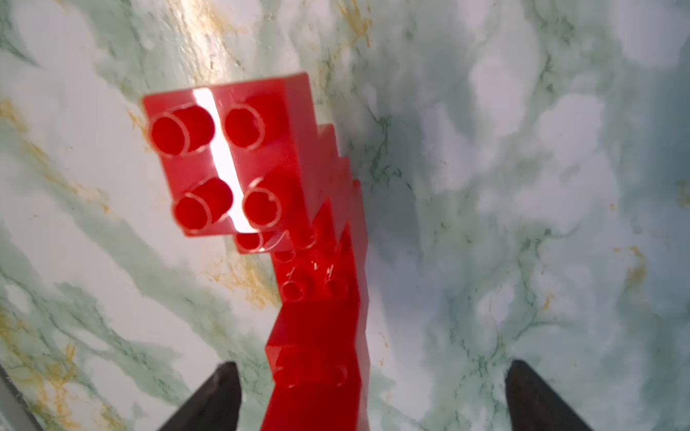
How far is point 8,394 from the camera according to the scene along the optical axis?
0.241m

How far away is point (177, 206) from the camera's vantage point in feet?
0.245

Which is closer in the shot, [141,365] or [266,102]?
[266,102]

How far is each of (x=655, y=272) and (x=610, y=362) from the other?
5.4 cm

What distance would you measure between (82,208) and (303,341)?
0.451ft

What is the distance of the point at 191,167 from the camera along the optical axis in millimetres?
75

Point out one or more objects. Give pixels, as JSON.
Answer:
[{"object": "red bricks", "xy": [311, 257]}]

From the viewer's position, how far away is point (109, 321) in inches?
8.08

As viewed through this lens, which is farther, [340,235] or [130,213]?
[130,213]

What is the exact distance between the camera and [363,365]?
12.6cm

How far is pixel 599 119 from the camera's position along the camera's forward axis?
0.435 ft

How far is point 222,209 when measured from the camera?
7.7 centimetres

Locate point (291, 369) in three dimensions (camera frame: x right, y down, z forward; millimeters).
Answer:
(-17, 46, 116)

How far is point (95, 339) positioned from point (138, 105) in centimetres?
13.7

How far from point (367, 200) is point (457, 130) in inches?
1.92

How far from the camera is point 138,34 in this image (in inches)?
5.49

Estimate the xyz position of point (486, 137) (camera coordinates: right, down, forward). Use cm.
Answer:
(6.1, -3.1, 14.1)

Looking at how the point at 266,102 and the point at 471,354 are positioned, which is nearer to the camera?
the point at 266,102
